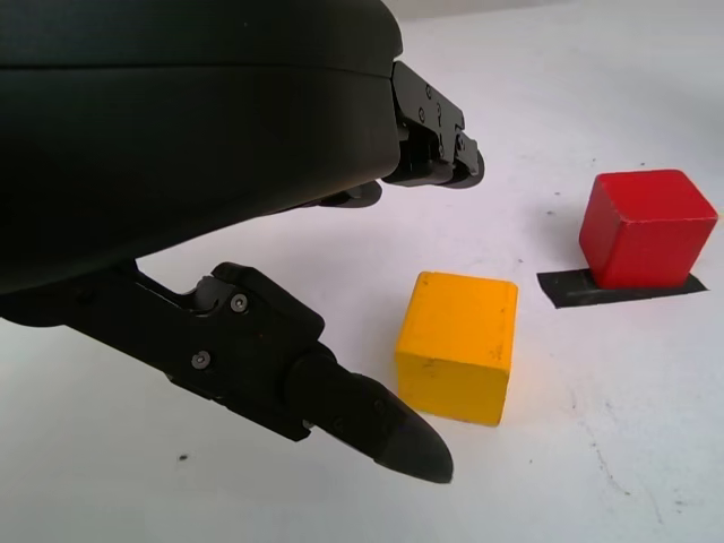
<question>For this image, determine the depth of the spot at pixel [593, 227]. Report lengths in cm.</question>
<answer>26.6</answer>
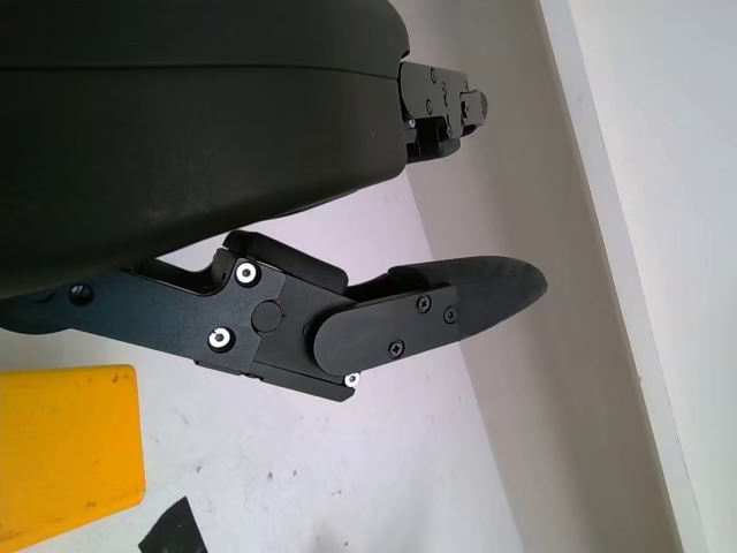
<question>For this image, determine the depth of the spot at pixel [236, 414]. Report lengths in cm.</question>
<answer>26.3</answer>
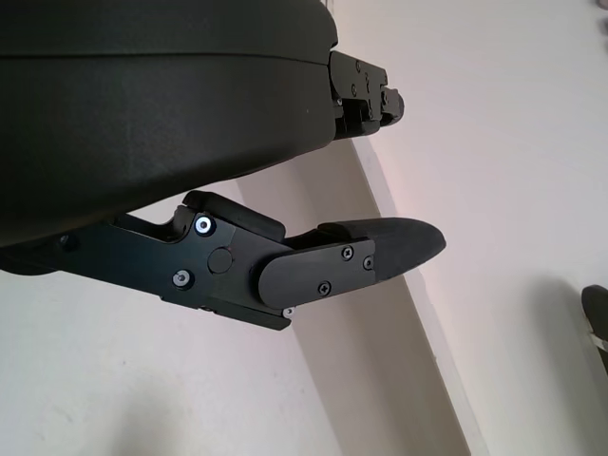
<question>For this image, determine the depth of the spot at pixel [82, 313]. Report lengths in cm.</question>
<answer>25.8</answer>
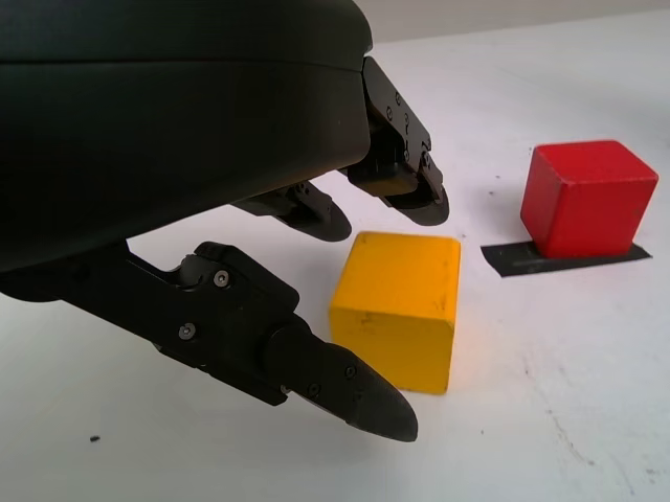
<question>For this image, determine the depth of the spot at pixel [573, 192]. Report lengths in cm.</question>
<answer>21.1</answer>
